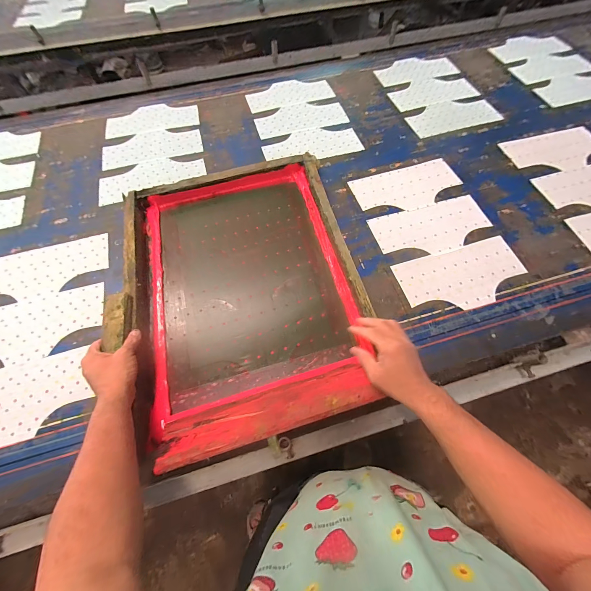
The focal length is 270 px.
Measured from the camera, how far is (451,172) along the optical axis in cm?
79.7

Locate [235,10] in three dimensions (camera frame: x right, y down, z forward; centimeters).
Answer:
(-32.3, -152.7, 144.7)

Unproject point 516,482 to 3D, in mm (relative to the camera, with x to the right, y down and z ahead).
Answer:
(265, 224, 323)

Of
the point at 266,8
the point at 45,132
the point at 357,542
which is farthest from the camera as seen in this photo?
the point at 266,8

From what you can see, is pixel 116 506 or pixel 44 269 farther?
pixel 44 269

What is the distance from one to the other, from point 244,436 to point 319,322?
0.275 m

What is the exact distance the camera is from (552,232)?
705 millimetres

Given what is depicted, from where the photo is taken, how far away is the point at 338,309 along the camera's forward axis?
0.614m

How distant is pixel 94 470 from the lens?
351mm

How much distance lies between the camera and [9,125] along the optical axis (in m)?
1.007

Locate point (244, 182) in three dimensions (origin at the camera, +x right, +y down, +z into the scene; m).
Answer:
(-0.150, -0.332, 0.797)

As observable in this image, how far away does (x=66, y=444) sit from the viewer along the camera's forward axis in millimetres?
527

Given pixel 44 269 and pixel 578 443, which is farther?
pixel 578 443

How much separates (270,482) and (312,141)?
4.875 ft

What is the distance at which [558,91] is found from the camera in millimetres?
971

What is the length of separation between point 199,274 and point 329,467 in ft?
3.724

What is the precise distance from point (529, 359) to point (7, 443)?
40.03 inches

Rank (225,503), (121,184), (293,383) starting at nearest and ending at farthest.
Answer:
(293,383)
(121,184)
(225,503)

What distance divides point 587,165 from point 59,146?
5.455ft

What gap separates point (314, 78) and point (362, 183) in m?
0.587

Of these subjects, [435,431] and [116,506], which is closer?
[116,506]

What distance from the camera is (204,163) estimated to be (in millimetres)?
848

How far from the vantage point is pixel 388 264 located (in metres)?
0.668
